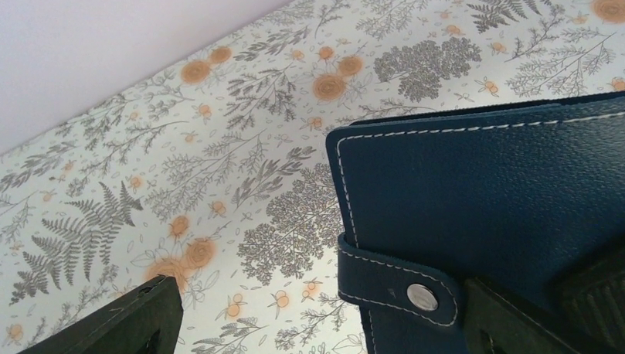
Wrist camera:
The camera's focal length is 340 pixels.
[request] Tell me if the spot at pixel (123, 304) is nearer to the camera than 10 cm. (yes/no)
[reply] yes
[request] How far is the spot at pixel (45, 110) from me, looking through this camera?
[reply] 41.0 cm
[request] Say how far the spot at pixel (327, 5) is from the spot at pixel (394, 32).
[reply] 10.6 cm
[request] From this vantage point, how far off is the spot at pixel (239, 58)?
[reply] 44.1 cm
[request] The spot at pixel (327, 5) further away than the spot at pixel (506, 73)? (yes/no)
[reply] yes
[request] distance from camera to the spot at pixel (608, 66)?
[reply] 37.4 cm
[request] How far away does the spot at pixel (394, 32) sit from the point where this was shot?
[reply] 43.0 cm
